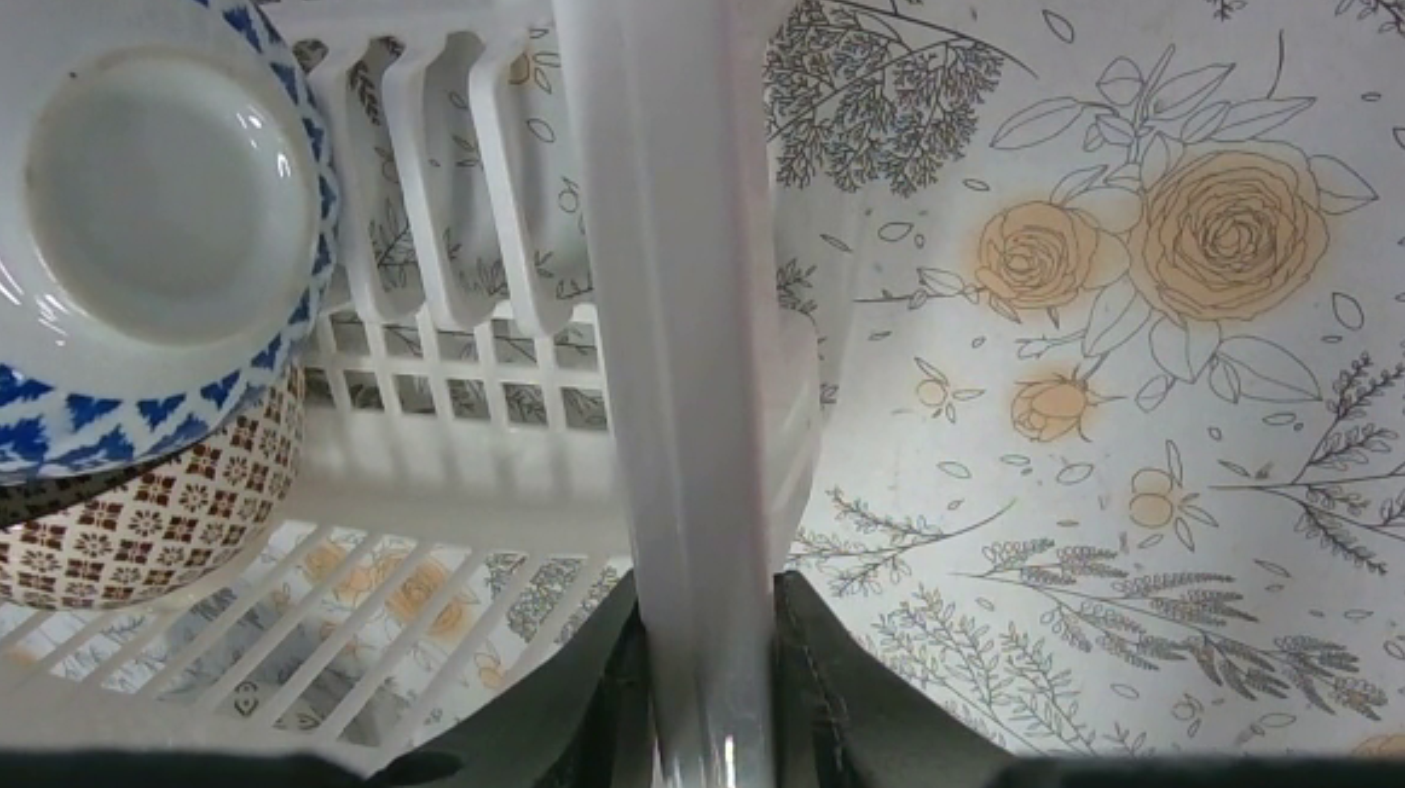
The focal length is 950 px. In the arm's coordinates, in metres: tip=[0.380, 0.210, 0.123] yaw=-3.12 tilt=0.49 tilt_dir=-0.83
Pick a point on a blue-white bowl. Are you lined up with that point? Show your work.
Blue-white bowl: at (141, 184)
Where the gripper would land: (870, 311)
Gap right in the picture ≈ -0.112 m
Gap up in the picture ≈ 0.049 m
Picture right, in the arm's axes = (cos(yaw), sin(yaw)) = (cos(-3.12), sin(-3.12)) = (-1.000, -0.022)
Picture up, in the arm's axes = (-sin(yaw), cos(yaw)) = (0.022, -1.000)
Move = gap right × picture right + gap up × picture up = -0.112 × (-1.000, -0.022) + 0.049 × (0.022, -1.000) = (0.113, -0.047) m
New position = tip + move = (0.380, 0.210) + (0.113, -0.047) = (0.493, 0.163) m
Distance to move = √(0.113² + (-0.047)²) = 0.122 m
Lined up (within 0.02 m)? 0.122 ≥ 0.02, so no
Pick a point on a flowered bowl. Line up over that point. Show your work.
Flowered bowl: at (151, 535)
Where the gripper would land: (870, 311)
Gap right in the picture ≈ -0.164 m
Gap up in the picture ≈ -0.048 m
Picture right, in the arm's axes = (cos(yaw), sin(yaw)) = (cos(-3.12), sin(-3.12)) = (-1.000, -0.022)
Picture up, in the arm's axes = (-sin(yaw), cos(yaw)) = (0.022, -1.000)
Move = gap right × picture right + gap up × picture up = -0.164 × (-1.000, -0.022) + (-0.048) × (0.022, -1.000) = (0.163, 0.052) m
New position = tip + move = (0.380, 0.210) + (0.163, 0.052) = (0.543, 0.262) m
Distance to move = √(0.163² + 0.052²) = 0.171 m
Lined up before moving (within 0.02 m)? 0.171 ≥ 0.02, so no
